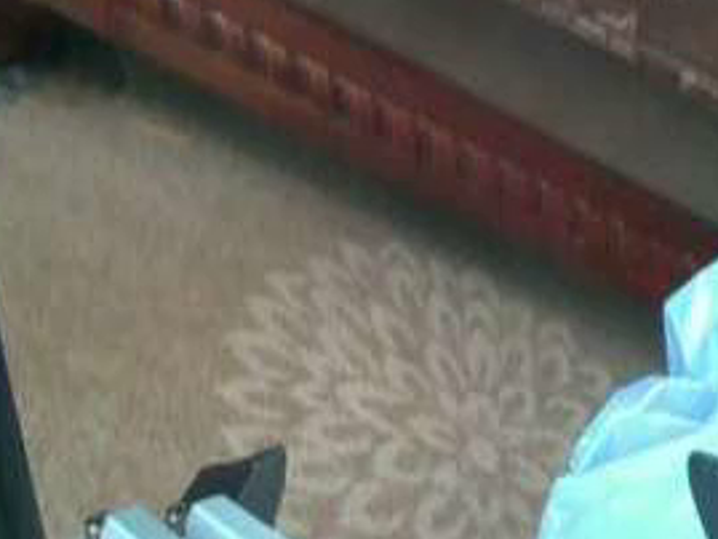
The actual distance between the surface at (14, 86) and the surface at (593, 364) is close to 23.4 inches.
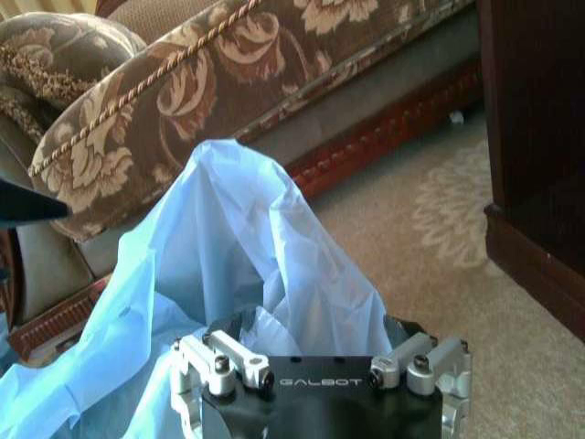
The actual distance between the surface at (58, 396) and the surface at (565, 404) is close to 19.2 inches.
